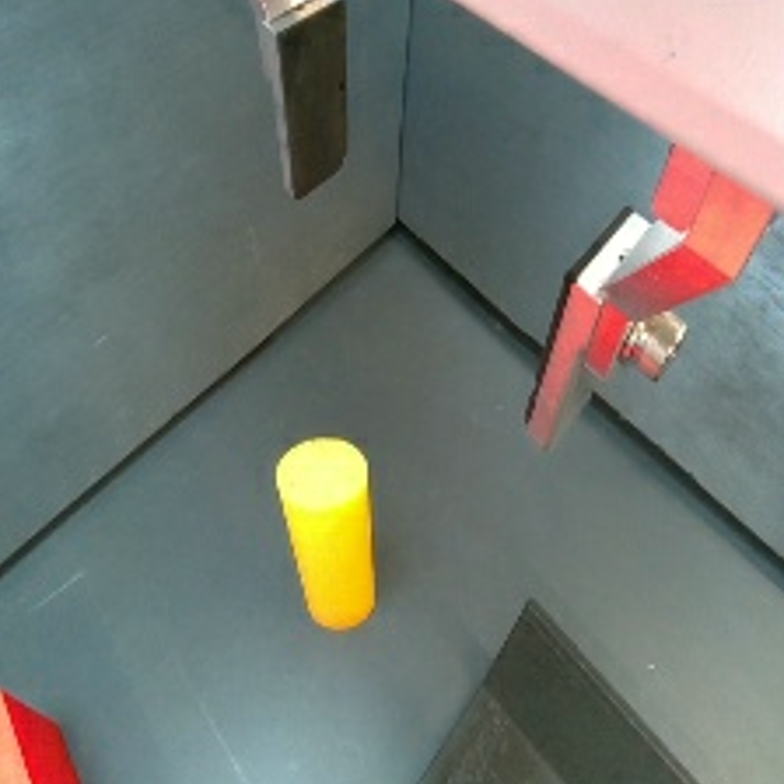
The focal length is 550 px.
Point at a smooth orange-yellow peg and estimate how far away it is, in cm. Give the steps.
Pixel: (323, 481)
Edge pixels: (293, 537), (370, 529)
Apparent span = sqrt((370 - 293)**2 + (537 - 529)**2) = 77 px
True span ~ 3.1 cm
Depth = focal length * true span / apparent span = 550 * 3.1 / 77 = 22.1 cm
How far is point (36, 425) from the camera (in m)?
0.294
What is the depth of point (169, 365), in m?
0.329
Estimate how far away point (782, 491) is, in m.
0.288
